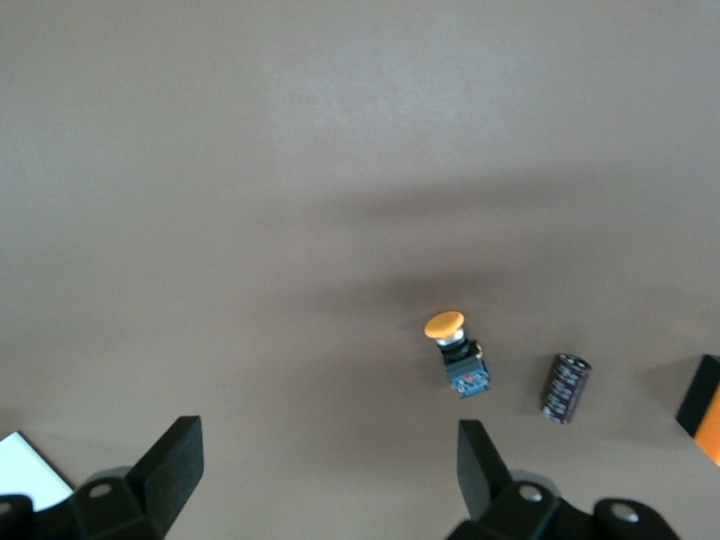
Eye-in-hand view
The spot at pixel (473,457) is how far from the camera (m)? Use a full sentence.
Along the camera's viewing axis, the spot at pixel (473,457) is 0.126 metres out.

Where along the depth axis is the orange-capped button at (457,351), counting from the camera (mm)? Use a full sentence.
The orange-capped button at (457,351) appears at a camera distance of 408 millimetres.

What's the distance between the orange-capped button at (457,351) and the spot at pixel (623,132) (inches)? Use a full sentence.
Measured point to point, the orange-capped button at (457,351) and the spot at pixel (623,132) are 9.3 inches apart.

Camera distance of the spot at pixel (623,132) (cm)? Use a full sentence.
The spot at pixel (623,132) appears at a camera distance of 36.0 centimetres.

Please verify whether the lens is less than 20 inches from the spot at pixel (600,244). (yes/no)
Yes.

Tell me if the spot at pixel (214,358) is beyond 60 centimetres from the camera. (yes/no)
No.

